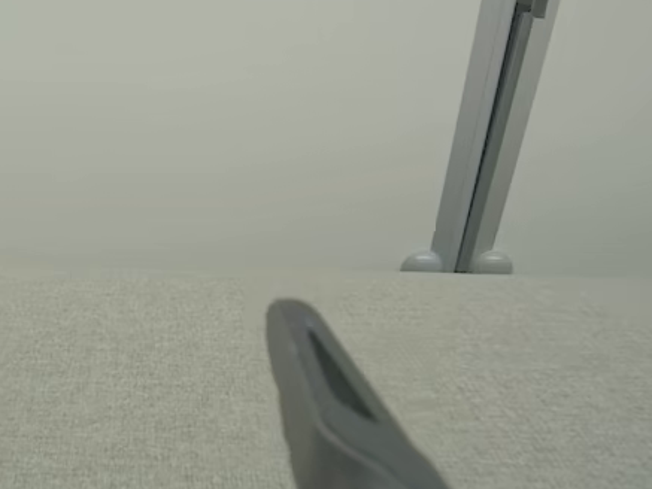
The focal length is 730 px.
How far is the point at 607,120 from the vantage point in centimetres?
76.8

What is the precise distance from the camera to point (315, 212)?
0.757m

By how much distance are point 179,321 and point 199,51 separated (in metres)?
0.357

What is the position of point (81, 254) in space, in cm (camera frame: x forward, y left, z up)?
(73.6, 25.2, -1.0)

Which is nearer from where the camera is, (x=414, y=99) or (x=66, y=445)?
(x=66, y=445)

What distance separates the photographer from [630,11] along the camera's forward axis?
723 mm

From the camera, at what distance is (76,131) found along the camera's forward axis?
680mm

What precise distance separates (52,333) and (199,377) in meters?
0.086

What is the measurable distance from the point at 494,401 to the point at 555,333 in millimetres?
85

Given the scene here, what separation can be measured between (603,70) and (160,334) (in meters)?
0.538

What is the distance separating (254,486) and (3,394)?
123mm

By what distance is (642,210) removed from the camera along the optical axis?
81.7cm

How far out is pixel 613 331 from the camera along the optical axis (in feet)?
1.399

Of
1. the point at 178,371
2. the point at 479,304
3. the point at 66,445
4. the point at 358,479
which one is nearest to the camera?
the point at 358,479

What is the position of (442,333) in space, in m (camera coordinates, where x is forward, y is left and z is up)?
(0.402, -0.058, -0.046)

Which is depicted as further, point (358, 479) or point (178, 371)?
point (178, 371)

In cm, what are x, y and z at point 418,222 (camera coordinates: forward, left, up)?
(77.9, -8.9, 2.1)

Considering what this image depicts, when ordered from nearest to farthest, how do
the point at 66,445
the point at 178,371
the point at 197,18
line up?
the point at 66,445, the point at 178,371, the point at 197,18

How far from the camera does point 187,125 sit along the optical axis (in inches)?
27.38

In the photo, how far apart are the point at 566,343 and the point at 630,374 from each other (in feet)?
0.109

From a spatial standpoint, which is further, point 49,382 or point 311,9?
point 311,9

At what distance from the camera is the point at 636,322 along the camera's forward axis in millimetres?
437

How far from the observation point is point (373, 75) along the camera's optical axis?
705mm
